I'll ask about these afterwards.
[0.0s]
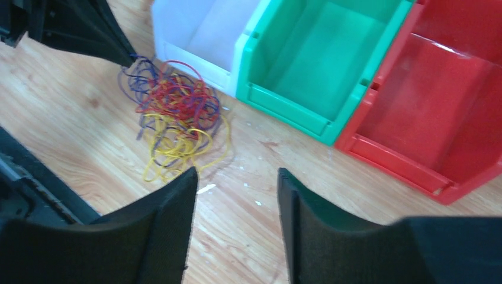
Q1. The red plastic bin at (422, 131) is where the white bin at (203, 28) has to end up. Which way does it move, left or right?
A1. Right.

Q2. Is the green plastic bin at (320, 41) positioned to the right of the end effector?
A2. Yes.

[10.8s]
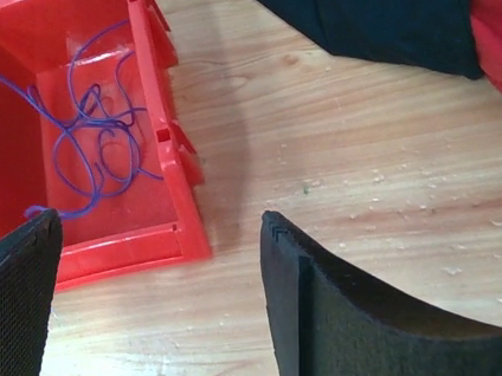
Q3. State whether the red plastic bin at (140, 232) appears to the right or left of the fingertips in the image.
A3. Left.

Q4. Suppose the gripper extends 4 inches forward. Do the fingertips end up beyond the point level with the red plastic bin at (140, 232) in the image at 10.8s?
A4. Yes.

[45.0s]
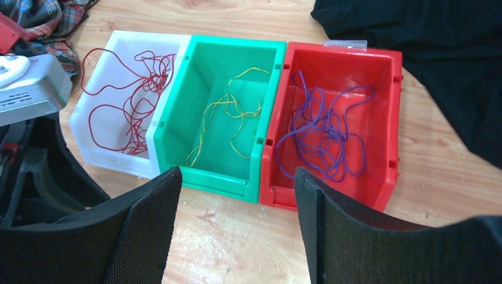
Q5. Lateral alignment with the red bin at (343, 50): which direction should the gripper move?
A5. Right.

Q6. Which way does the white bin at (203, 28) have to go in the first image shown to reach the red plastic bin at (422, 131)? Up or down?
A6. Down.

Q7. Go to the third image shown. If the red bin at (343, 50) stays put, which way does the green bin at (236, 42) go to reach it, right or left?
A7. Right.

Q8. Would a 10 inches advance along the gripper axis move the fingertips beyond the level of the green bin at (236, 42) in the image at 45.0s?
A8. Yes.

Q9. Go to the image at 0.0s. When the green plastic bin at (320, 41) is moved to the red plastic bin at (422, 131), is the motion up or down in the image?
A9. Down.

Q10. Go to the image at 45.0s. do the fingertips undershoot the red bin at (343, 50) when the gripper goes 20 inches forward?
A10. No.

